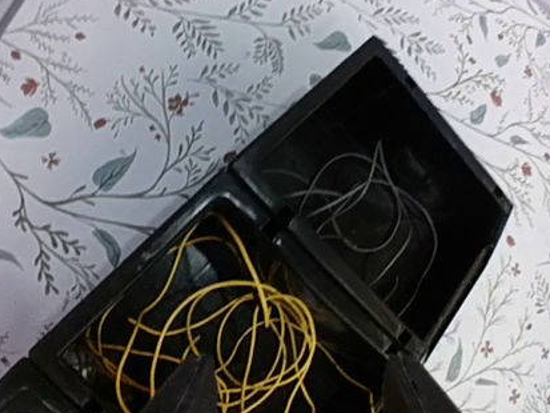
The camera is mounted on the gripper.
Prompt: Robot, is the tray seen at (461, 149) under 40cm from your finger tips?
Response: yes

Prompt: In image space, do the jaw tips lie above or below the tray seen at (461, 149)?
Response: below

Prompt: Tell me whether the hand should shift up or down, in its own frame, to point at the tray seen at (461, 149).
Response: down

